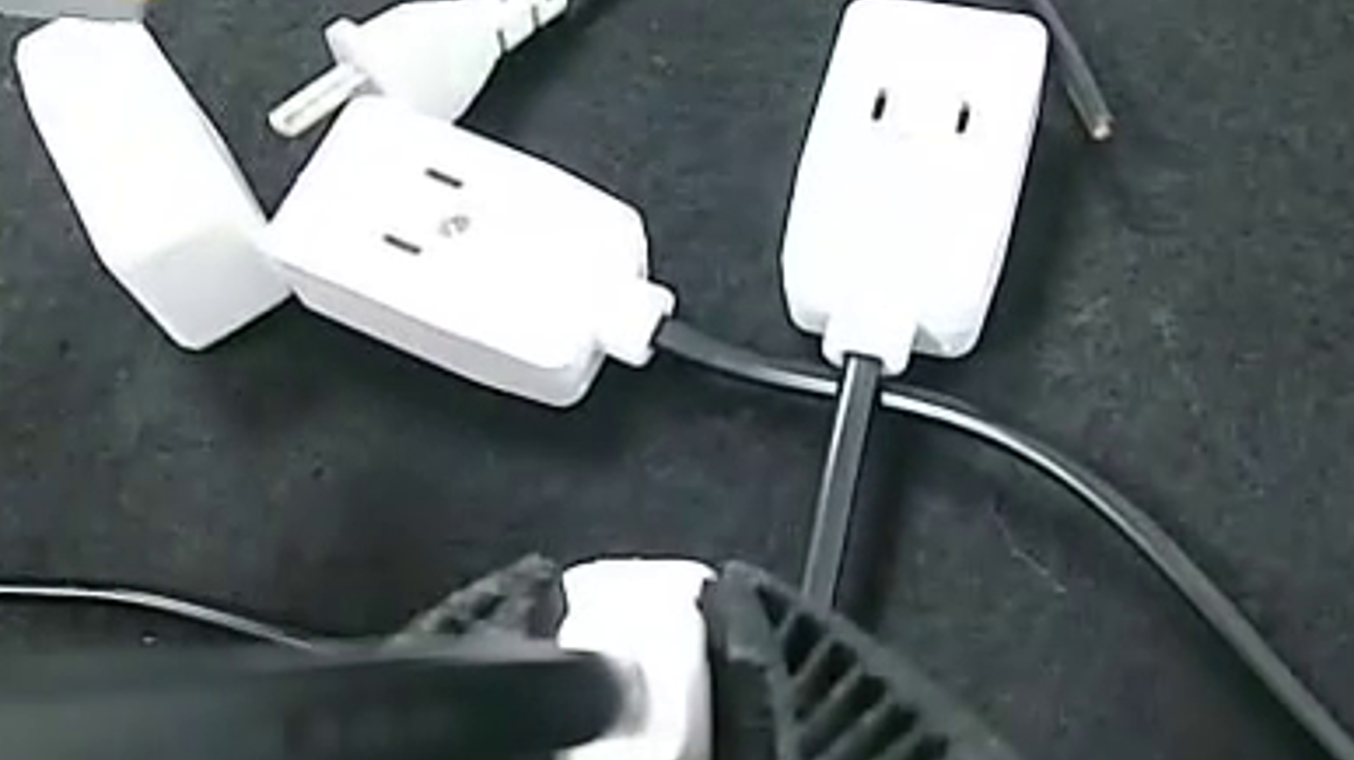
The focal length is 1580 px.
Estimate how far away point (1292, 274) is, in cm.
22.3
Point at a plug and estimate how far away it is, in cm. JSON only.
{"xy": [642, 758], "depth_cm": 12.2}
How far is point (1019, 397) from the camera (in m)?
0.220
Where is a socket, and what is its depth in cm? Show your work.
Location: (918, 173)
Edges: (800, 160), (1015, 208)
Apparent span = sqrt((1015 - 800)^2 + (208 - 160)^2) = 220 px
Actual span ≈ 3.1 cm
Distance from the camera = focal length * actual span / apparent span = 1580 * 3.1 / 220 = 22.3 cm
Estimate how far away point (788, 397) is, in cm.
22.5
